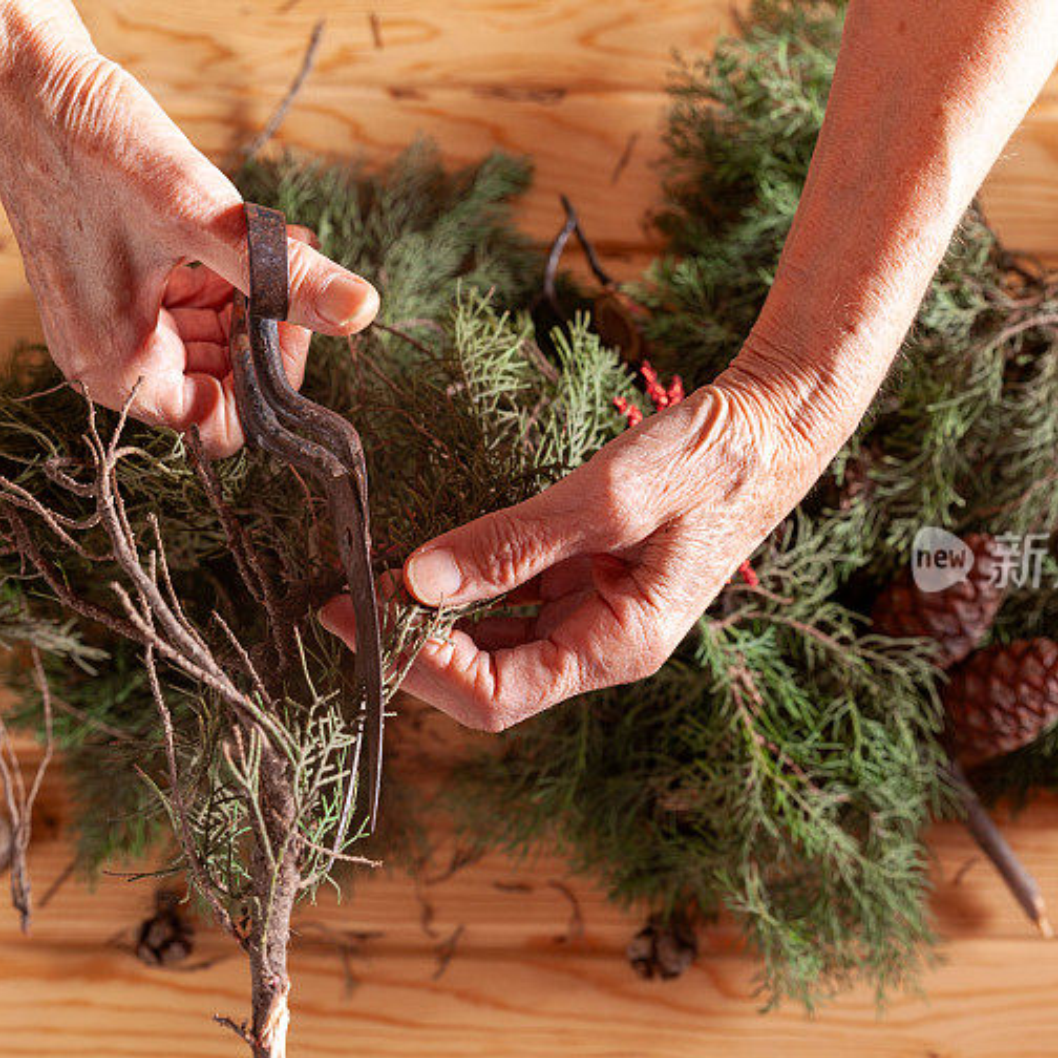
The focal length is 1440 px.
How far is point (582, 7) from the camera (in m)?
0.51
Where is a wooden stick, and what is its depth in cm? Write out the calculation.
Pixel: (1000, 851)
Edge pixels: (945, 763), (1050, 937)
Size in the image = √((1050 - 945)² + (937 - 763)²) = 203 px
True size ≈ 7.0 cm
Distance from the camera = focal length × true size / size in the image = 1440 × 7.0 / 203 = 49.7 cm
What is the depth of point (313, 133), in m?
0.51
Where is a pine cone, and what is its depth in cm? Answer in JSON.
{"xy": [1012, 695], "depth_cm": 45.2}
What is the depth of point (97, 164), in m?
0.33
